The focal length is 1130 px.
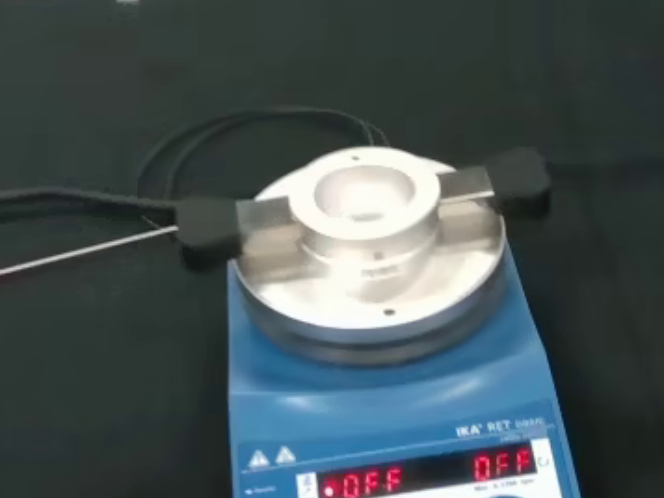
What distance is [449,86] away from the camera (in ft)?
2.840

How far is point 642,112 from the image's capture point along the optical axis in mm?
819

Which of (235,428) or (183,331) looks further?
(183,331)

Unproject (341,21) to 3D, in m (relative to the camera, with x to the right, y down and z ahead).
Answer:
(0.008, -0.191, 0.956)

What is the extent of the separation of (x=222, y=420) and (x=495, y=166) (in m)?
0.202

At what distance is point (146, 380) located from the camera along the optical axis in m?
0.652

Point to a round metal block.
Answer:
(369, 251)

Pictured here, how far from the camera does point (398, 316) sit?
0.547 meters

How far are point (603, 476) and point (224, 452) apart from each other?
0.198 m

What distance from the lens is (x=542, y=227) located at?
726 mm

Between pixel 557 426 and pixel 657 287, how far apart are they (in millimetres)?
180

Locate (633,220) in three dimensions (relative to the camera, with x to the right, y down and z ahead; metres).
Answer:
(0.196, -0.019, 0.725)

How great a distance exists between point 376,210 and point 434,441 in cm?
12.6

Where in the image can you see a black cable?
[272,112]

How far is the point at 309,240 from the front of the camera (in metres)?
0.568

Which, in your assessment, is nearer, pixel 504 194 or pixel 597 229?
pixel 504 194

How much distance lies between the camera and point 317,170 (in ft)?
1.963

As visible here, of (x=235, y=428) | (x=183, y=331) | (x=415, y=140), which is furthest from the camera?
(x=415, y=140)

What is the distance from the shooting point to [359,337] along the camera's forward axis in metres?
0.548
